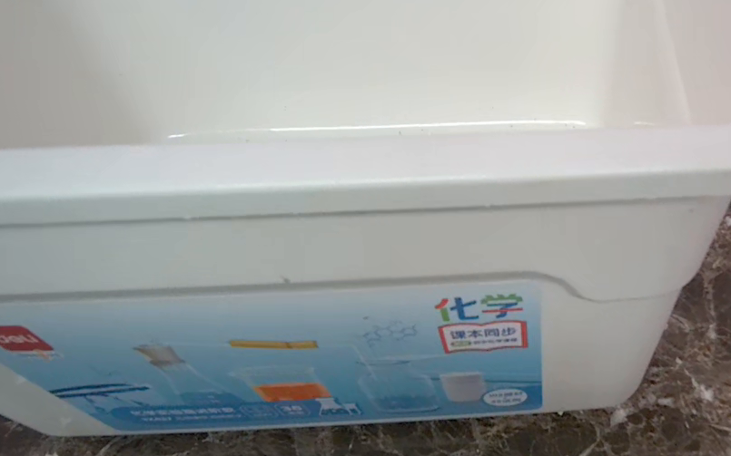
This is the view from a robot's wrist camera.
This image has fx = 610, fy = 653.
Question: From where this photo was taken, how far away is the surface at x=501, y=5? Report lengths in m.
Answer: 0.330 m.

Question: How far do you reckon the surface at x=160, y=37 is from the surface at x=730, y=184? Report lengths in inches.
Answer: 13.0 in.

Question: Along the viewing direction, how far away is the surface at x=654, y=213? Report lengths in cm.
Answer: 14.2 cm.

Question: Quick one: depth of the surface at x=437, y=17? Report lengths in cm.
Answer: 34.2 cm.

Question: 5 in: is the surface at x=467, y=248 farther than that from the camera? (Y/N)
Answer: Y.

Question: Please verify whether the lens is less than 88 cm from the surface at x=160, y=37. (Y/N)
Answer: Y.

